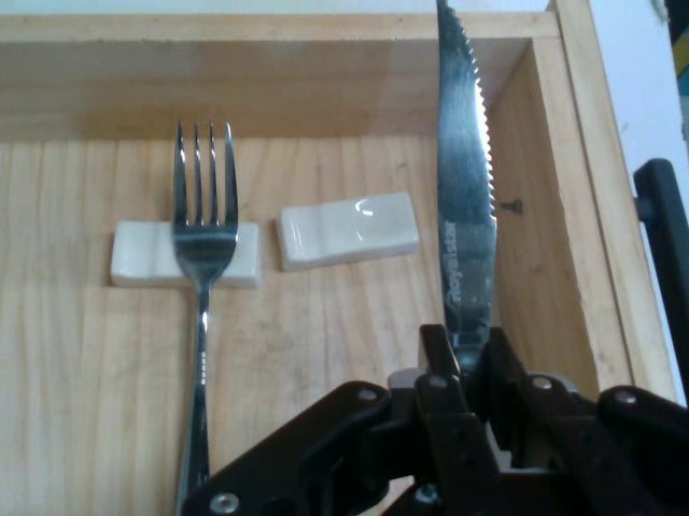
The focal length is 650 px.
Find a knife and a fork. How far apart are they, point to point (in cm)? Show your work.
Knife: at (465, 205), depth ≈ 17.1 cm
Fork: at (206, 280), depth ≈ 33.2 cm
Gap across the image ≈ 10.6 cm
Depth gap = 33.2 - 17.1 = 16.1 cm
Total distance = √(gap across the image² + depth gap²) = √(10.6² + 16.1²) = 19.3 cm
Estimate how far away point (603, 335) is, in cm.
26.5
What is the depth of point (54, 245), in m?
0.351
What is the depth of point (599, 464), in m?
0.104
